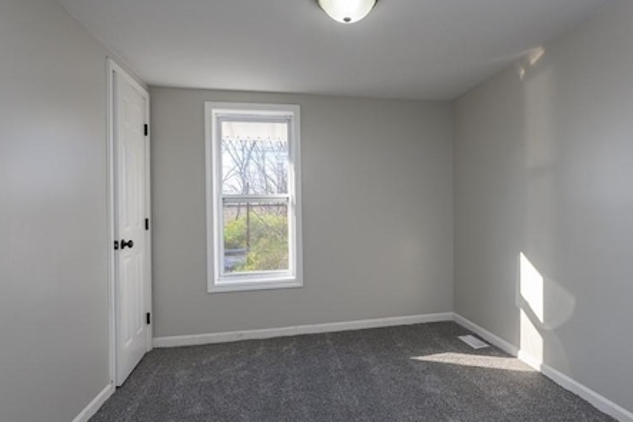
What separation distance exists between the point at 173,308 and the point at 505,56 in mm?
3517

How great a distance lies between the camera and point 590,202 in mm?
2189

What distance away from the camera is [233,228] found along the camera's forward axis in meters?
3.89

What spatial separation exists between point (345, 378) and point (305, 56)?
2.37 metres

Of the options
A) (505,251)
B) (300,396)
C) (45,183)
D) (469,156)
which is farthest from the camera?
(469,156)

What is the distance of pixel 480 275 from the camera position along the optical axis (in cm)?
350

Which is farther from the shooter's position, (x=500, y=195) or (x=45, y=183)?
(x=500, y=195)

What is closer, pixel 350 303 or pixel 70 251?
pixel 70 251

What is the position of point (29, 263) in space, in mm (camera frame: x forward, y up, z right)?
(1930, -243, -1298)

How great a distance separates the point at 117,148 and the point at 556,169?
3.03 meters

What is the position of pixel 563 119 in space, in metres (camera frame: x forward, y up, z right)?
(2.40, 0.61, 1.64)

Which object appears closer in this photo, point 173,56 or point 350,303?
point 173,56

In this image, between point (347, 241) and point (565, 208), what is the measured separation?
2.03 meters

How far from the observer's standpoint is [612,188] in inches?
80.3

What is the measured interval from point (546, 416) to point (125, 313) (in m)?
2.91

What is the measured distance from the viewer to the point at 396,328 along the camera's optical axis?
3.85m

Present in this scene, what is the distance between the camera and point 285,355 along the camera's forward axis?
3306mm

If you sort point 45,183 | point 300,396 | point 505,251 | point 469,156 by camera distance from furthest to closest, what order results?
point 469,156, point 505,251, point 300,396, point 45,183

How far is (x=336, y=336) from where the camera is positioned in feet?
12.1

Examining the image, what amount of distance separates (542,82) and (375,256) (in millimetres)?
2173

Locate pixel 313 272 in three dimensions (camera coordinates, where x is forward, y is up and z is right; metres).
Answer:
(3.86, -0.61, 0.00)

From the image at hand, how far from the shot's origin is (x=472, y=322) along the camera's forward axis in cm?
365

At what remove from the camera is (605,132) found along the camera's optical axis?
6.81 ft
